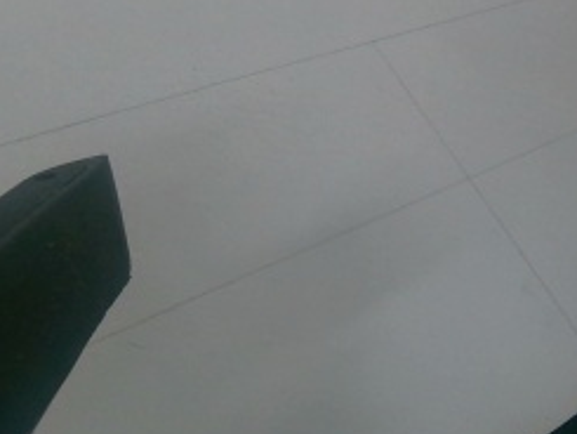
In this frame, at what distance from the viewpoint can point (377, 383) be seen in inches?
7.43

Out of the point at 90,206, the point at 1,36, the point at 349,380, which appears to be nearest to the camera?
the point at 90,206

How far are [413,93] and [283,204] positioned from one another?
9.5 cm

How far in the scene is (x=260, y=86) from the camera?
0.249 metres

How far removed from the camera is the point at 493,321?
0.204 m

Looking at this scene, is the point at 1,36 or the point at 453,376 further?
the point at 1,36

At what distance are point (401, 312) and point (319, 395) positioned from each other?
47 millimetres

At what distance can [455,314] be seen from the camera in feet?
0.670

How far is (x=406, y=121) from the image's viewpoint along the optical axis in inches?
9.80

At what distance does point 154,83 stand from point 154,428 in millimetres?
149

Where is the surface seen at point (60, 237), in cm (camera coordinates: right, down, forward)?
(-3.1, 0.3, 7.4)

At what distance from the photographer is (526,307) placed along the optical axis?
0.209 metres

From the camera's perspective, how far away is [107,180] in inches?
3.34

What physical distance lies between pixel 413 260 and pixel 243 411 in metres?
0.091

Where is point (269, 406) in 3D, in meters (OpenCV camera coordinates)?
(-0.006, 0.067, 0.181)

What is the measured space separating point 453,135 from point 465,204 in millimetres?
39

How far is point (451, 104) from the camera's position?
257 mm

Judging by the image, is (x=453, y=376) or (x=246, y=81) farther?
(x=246, y=81)

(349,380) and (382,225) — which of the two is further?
(382,225)

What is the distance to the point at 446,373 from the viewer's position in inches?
7.58

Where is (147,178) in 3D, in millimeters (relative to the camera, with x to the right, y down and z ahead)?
(-58, -16, 220)

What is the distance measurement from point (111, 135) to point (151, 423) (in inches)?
4.71

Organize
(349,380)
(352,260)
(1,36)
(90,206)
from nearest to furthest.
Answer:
(90,206), (349,380), (352,260), (1,36)
